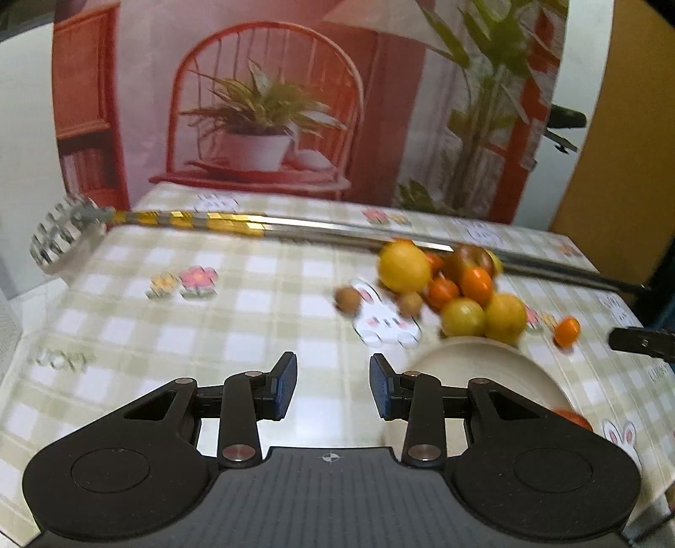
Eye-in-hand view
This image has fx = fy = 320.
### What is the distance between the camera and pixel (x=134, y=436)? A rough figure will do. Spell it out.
Six centimetres.

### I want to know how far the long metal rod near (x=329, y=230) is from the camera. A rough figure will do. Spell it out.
Forty-one centimetres.

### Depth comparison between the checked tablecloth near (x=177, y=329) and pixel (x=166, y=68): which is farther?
Pixel (x=166, y=68).

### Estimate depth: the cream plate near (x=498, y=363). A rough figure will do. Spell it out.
Twenty-seven centimetres.

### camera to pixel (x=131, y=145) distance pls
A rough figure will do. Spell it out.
Fifty-five centimetres.

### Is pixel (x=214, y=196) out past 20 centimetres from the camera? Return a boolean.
True

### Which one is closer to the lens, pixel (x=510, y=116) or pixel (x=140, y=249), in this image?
Pixel (x=140, y=249).

